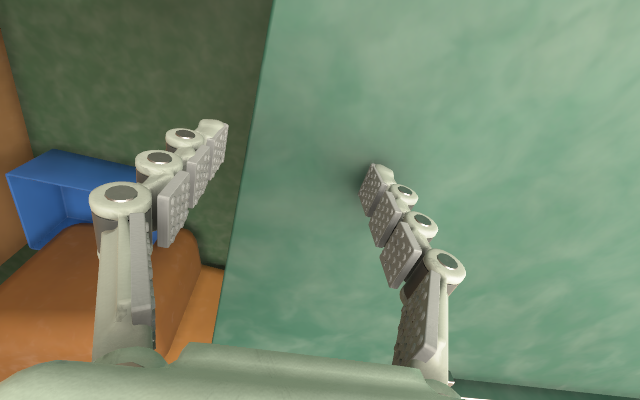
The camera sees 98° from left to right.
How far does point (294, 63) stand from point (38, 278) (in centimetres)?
111.8

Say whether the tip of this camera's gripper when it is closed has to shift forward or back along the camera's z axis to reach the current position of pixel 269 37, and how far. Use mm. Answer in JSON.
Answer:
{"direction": "back", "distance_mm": 22}

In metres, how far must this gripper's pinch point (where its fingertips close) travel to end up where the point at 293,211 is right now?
0.039

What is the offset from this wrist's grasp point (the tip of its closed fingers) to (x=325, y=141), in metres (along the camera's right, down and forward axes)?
(0.015, -0.018, 0.007)

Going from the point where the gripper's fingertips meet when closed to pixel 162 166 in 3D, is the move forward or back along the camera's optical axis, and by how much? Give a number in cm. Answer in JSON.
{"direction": "back", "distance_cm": 5.1}

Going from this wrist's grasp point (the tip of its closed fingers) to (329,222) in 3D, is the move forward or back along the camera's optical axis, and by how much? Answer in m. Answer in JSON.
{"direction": "forward", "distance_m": 0.039}

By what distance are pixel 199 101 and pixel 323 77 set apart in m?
0.871

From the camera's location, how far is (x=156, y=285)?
2.849ft

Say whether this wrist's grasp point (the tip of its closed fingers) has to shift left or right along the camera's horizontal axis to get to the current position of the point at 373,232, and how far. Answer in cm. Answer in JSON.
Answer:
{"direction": "right", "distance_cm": 3.8}

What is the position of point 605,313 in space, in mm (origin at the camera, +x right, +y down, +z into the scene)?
(266, 106, 262)

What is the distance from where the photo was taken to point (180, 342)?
933 millimetres

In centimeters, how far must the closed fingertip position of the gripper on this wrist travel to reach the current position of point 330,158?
2.4

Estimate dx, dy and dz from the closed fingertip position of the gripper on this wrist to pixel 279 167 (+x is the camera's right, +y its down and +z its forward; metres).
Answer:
(-0.012, -0.005, 0.014)

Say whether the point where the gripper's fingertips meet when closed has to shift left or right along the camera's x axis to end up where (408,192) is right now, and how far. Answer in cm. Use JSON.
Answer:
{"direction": "right", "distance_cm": 5.6}

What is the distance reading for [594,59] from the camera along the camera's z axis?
0.455 ft

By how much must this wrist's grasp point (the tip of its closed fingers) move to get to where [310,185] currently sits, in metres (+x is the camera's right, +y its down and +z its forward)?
(0.006, 0.005, 0.022)

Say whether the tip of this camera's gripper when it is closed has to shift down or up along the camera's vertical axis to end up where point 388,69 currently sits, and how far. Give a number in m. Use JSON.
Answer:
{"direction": "up", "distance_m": 0.049}

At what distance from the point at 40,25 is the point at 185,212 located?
3.485ft

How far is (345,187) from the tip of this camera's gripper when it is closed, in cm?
3.7

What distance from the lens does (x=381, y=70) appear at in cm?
13.7
